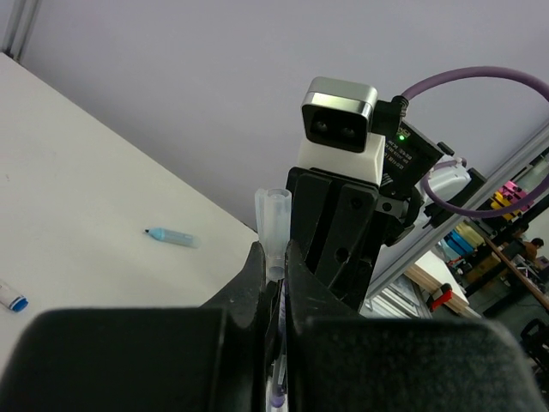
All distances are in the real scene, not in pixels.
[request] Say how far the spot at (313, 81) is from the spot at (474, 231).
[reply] about 504.9 centimeters
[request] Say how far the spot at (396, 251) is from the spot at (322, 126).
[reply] about 71.7 centimeters
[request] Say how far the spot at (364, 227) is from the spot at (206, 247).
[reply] about 47.5 centimeters
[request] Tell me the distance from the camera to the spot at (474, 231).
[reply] about 450.3 centimeters
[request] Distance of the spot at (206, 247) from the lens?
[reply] about 63.7 centimeters
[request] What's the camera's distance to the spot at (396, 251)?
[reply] about 85.5 centimeters
